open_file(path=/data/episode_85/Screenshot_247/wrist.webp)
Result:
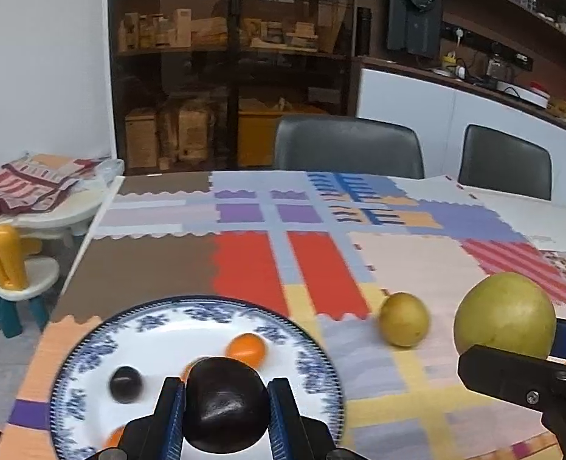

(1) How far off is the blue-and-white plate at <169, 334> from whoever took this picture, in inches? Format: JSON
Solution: {"estimate_in": 11.8}
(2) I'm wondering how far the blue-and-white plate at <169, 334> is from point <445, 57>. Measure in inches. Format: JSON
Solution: {"estimate_in": 69.1}
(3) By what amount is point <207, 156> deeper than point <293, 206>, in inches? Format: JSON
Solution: {"estimate_in": 32.4}
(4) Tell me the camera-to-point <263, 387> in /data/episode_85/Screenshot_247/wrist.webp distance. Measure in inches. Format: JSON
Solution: {"estimate_in": 4.1}
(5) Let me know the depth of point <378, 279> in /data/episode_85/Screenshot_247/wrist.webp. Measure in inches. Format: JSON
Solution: {"estimate_in": 16.7}
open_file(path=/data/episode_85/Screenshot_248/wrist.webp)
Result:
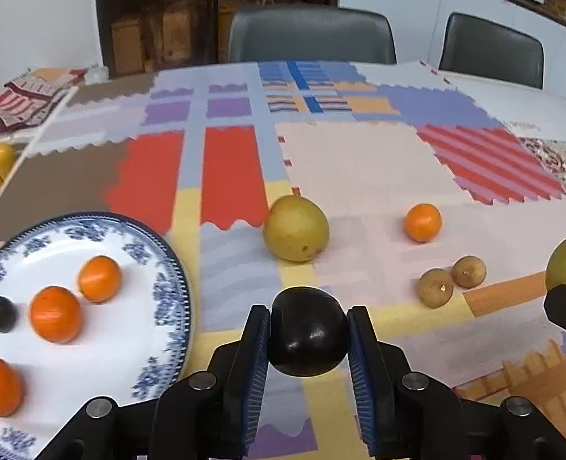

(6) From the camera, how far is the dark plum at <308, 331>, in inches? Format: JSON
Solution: {"estimate_in": 4.0}
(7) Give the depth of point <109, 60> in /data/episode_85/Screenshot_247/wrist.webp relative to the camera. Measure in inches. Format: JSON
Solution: {"estimate_in": 41.8}
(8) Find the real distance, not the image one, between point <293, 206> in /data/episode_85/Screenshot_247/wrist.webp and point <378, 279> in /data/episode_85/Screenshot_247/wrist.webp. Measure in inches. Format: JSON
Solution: {"estimate_in": 8.1}
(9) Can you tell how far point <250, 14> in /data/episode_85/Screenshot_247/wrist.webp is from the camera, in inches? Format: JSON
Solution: {"estimate_in": 50.6}
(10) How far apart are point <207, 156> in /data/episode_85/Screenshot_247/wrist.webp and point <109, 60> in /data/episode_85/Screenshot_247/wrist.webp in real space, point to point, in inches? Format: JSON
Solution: {"estimate_in": 20.8}
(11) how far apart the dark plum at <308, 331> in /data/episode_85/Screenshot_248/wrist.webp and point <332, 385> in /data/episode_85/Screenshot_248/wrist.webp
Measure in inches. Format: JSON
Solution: {"estimate_in": 4.6}
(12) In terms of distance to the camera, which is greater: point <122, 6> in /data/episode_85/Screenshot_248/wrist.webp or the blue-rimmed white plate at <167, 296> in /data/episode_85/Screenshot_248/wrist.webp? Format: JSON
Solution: {"estimate": "point <122, 6> in /data/episode_85/Screenshot_248/wrist.webp"}
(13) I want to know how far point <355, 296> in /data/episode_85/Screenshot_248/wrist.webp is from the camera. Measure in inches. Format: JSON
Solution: {"estimate_in": 9.6}
